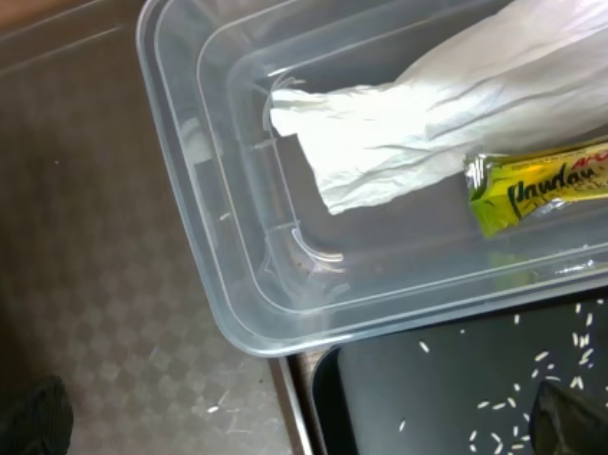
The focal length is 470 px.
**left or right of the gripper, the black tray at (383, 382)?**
right

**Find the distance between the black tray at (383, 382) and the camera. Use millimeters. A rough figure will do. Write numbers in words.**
two hundred sixty-one millimetres

